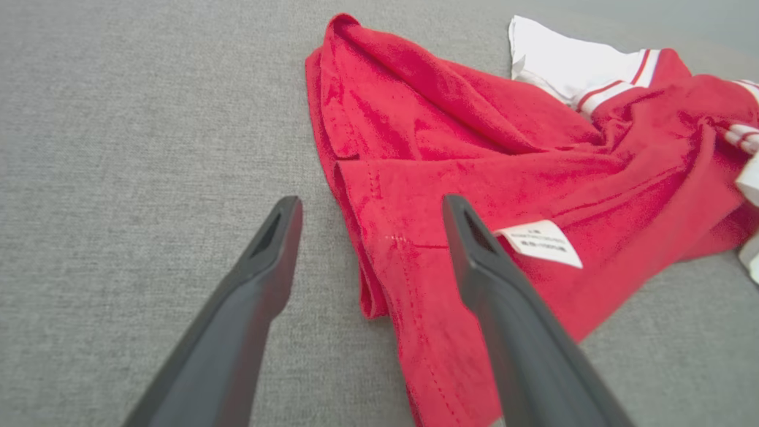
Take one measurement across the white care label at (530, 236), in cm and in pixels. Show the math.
True span ≈ 2.6 cm
Edge pixels: (500, 229), (572, 246)
Span in pixels = √((572 - 500)² + (246 - 229)²) = 74 px
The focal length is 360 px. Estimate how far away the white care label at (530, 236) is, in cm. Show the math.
Depth = focal length × true span / span in pixels = 360 × 2.6 / 74 = 12.6 cm
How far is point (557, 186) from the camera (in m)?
0.169
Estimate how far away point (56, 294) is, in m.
0.125
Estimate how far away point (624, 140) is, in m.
0.194
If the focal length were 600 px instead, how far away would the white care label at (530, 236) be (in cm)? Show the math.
Depth = focal length × true span / span in pixels = 600 × 2.6 / 74 = 21.1 cm
